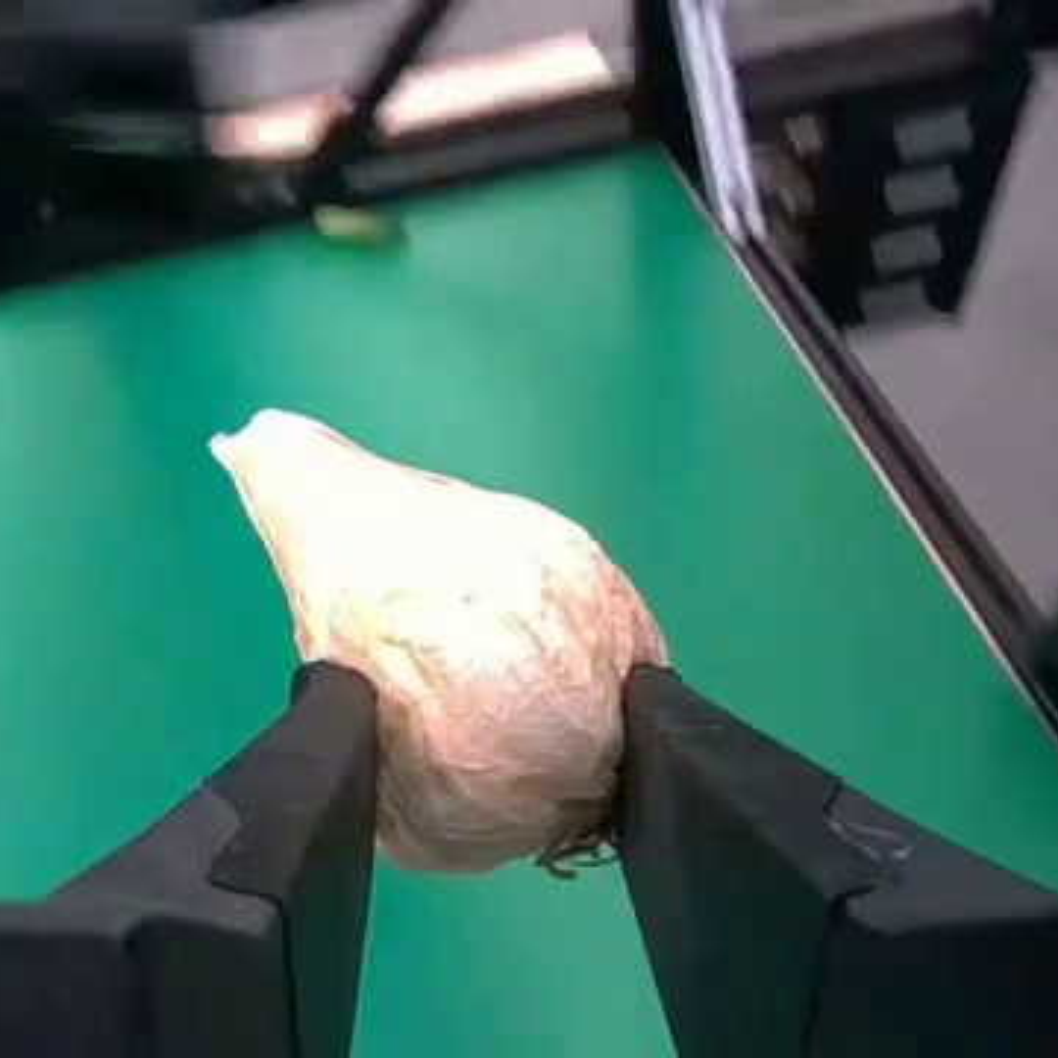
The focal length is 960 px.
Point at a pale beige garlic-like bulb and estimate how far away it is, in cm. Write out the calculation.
Pixel: (462, 598)
Endpoints: (341, 663), (601, 551)
Size in the image = √((601 − 341)² + (663 − 551)²) = 283 px
Physical size ≈ 3.2 cm
Distance = focal length × physical size / size in the image = 960 × 3.2 / 283 = 10.9 cm
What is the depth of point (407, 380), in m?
0.48
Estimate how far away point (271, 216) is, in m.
0.60
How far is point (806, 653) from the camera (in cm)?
34.6
